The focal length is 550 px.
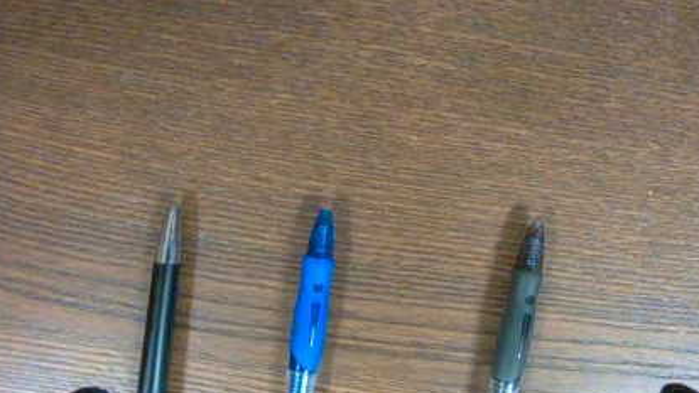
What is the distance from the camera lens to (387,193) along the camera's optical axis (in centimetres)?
19.7

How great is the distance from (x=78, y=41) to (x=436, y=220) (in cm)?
14.3

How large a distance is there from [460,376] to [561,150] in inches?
3.55

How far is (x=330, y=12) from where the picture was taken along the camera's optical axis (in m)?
0.197

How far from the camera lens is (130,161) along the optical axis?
0.204 m

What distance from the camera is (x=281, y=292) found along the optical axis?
201 mm

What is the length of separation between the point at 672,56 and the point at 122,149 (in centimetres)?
20.0

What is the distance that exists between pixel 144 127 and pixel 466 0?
123mm

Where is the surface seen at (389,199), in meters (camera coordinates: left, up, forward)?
(-0.015, -0.001, 0.197)

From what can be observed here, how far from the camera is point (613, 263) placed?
19.1 centimetres

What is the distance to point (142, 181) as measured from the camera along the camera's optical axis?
0.669 feet

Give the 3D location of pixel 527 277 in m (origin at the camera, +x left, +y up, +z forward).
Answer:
(-0.062, -0.028, 0.185)

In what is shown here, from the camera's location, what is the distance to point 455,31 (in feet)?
0.637

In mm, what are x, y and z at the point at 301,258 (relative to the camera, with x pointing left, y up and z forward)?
(17, -23, 200)

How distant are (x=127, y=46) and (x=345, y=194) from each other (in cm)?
9.4

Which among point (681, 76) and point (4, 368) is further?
point (4, 368)

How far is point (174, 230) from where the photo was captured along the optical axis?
7.83 inches

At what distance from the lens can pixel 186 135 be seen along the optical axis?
20.2cm

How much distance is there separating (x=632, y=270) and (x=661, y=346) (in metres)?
0.031
